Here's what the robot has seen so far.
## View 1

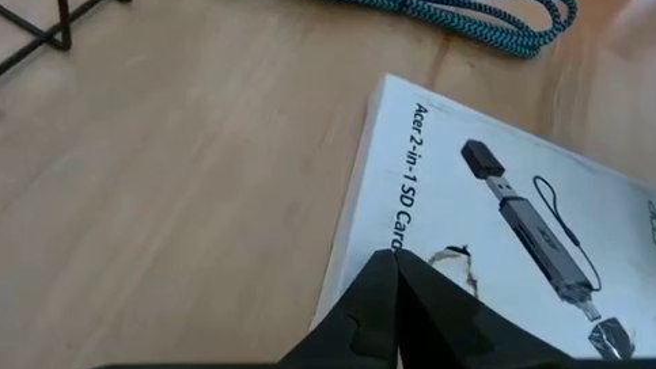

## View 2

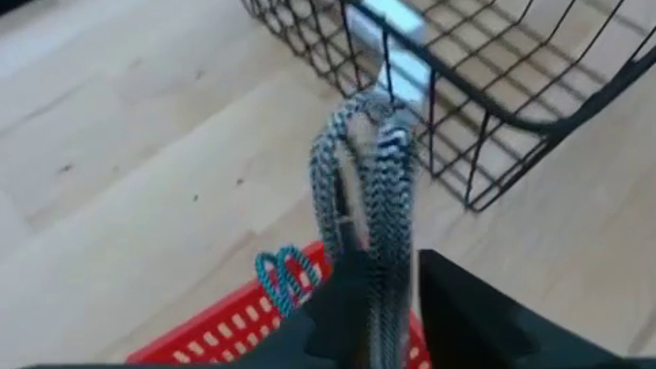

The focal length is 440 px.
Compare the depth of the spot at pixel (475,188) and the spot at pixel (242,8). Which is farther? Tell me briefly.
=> The spot at pixel (242,8) is the farther one.
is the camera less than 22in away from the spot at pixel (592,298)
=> yes
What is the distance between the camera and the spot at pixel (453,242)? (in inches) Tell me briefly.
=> The camera is 10.2in from the spot at pixel (453,242).
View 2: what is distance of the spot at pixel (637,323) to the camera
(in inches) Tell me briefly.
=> 9.2in from the camera.
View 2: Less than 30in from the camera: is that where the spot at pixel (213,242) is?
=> yes
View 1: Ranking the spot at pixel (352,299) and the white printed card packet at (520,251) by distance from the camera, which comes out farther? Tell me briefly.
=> The white printed card packet at (520,251) sits farther back.
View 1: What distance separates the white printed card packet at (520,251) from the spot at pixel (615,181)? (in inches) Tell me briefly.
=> It's about 2.0in.
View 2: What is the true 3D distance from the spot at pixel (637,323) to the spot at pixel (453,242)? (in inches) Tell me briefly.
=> About 4.3in.
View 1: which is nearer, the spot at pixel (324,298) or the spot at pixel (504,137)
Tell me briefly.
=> It's the spot at pixel (324,298).
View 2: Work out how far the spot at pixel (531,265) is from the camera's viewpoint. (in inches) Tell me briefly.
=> Around 9.9in.
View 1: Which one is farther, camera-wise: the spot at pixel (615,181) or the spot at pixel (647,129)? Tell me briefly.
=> I think the spot at pixel (647,129).
